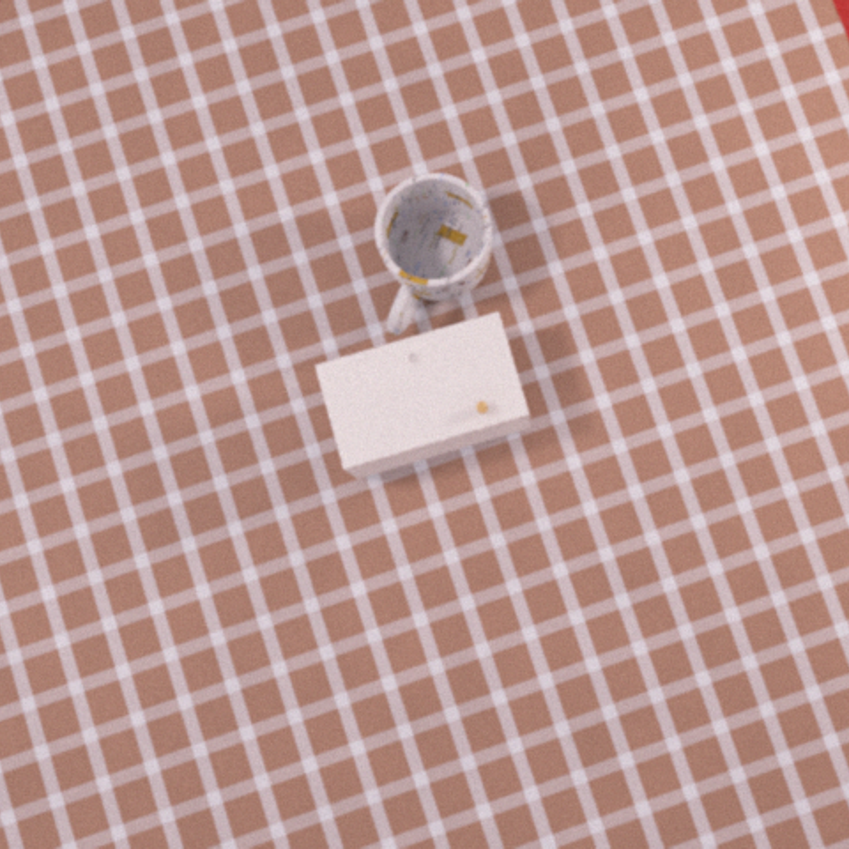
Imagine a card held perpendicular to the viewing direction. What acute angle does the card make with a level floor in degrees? Approx. 10°
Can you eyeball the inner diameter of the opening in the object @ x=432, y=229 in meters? Approx. 0.08 m
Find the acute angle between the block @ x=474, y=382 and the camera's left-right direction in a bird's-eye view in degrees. Approx. 16°
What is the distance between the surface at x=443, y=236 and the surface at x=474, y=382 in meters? Approx. 0.15 m
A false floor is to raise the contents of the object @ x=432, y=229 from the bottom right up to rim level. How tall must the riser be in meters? Approx. 0.06 m
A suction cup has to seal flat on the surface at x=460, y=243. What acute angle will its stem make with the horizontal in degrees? Approx. 90°
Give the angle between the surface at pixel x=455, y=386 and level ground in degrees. Approx. 0°
